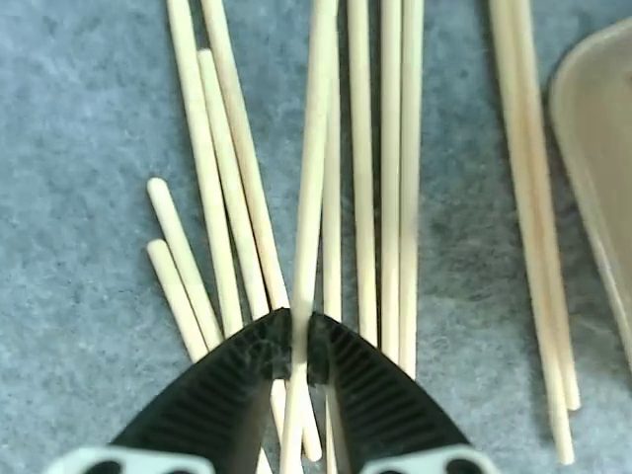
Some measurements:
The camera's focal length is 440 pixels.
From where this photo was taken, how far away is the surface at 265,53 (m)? 0.130 m
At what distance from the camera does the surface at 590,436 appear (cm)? 16.9 cm
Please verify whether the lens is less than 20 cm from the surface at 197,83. Yes
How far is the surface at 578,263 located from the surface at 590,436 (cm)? 7.0 cm
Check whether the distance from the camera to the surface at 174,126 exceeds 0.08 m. Yes
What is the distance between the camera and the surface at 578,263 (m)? 0.154 m
